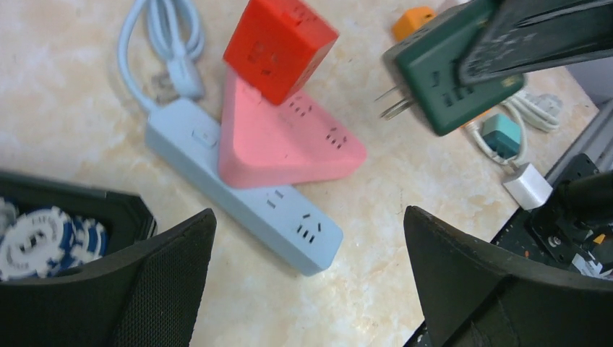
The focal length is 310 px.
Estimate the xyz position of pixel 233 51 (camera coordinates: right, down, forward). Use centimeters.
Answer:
(-6.1, -9.4, 24.0)

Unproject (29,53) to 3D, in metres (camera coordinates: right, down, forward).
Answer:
(-0.220, -0.094, 0.241)

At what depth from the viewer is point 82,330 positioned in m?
0.06

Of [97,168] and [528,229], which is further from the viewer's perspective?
[528,229]

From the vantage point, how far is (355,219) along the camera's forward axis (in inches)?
11.77

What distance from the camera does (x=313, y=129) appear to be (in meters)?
0.27

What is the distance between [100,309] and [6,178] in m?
0.16

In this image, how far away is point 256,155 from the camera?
0.21m

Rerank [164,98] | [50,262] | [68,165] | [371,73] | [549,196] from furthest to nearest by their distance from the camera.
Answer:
[549,196]
[371,73]
[164,98]
[68,165]
[50,262]

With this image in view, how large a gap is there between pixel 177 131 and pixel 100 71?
0.10 meters

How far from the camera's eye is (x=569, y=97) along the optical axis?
52.2 centimetres

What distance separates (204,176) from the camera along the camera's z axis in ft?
0.75

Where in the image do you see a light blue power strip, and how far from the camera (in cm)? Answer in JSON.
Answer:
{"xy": [275, 217], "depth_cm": 23.3}

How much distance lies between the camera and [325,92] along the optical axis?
13.19 inches

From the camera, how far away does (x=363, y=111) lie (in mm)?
345

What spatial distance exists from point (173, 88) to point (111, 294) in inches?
9.58

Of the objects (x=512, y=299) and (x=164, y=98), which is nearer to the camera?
(x=512, y=299)

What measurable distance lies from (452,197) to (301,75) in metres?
0.23
